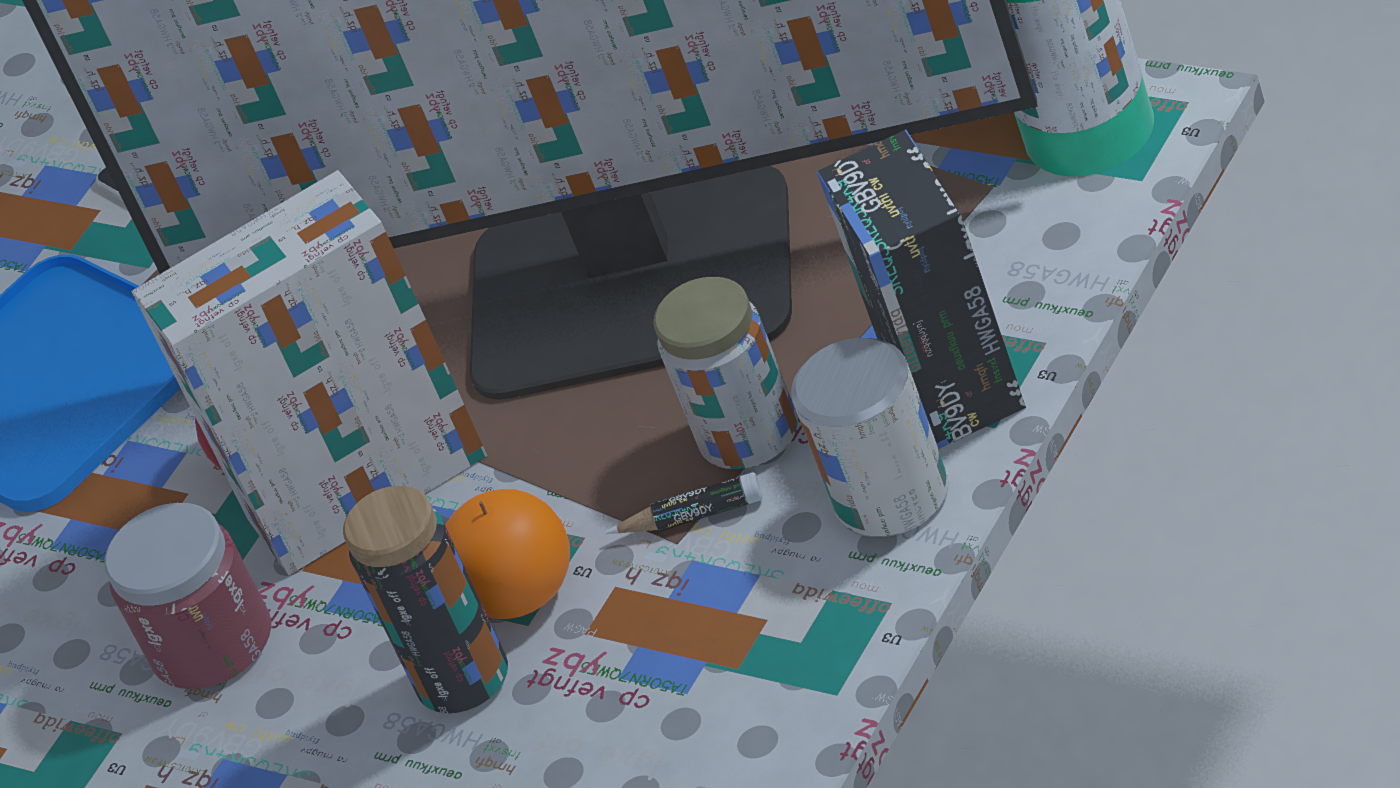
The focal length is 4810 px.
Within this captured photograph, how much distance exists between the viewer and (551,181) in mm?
3147

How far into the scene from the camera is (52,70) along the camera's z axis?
11.706ft

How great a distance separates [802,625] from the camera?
2.96 metres

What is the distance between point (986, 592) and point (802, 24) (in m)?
0.87

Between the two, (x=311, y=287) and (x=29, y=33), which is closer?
(x=311, y=287)

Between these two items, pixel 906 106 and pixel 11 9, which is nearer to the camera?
pixel 906 106

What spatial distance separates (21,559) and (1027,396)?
686 mm

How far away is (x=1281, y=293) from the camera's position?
3955 mm

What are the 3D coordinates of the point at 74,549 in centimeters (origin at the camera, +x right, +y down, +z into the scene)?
(-41.5, 10.3, 319.5)

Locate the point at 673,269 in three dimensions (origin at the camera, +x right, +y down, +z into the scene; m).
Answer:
(-0.018, -0.083, 3.204)

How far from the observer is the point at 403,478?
10.232ft

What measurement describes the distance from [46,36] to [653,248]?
431mm

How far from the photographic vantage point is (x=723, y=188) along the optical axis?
3247 millimetres

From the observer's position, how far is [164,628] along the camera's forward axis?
9.915ft

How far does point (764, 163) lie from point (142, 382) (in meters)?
0.47

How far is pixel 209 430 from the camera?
305.8 centimetres

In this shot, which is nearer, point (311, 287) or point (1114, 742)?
point (311, 287)
